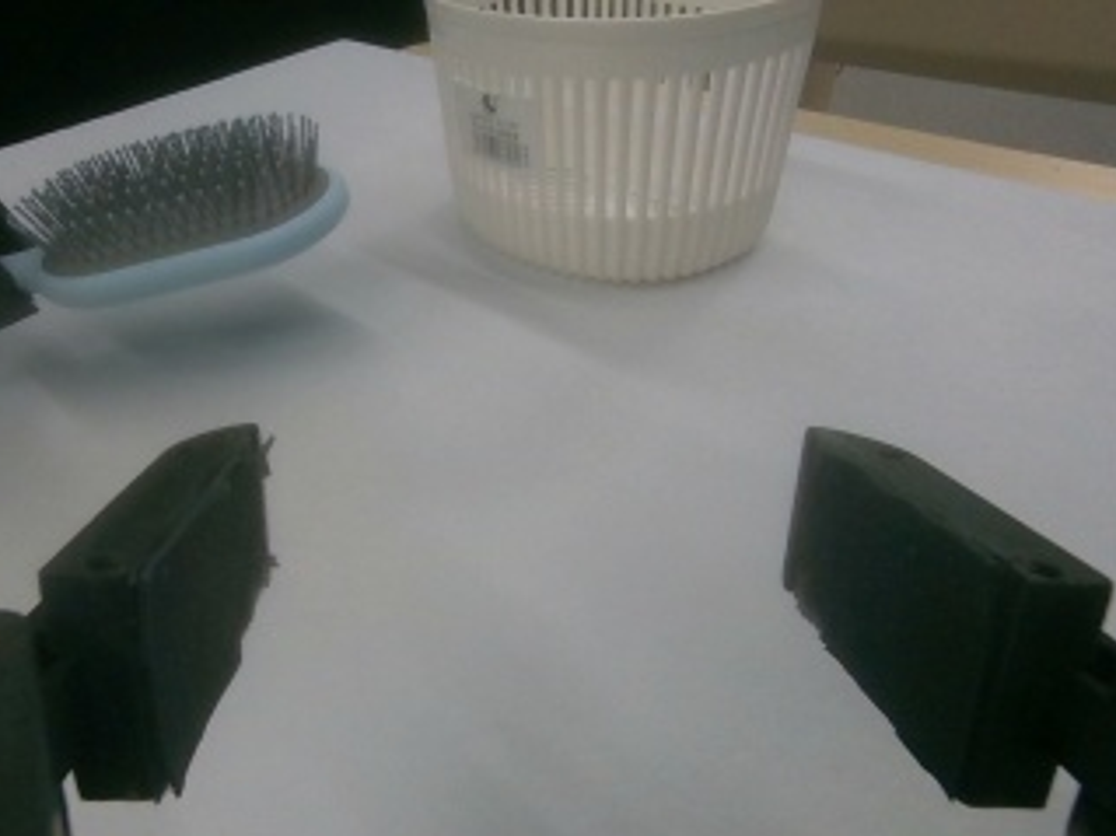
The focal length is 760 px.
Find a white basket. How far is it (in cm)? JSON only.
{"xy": [620, 99], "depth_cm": 26.4}
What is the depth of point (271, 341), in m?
0.299
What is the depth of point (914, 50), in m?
1.325
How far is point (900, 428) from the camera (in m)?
0.239
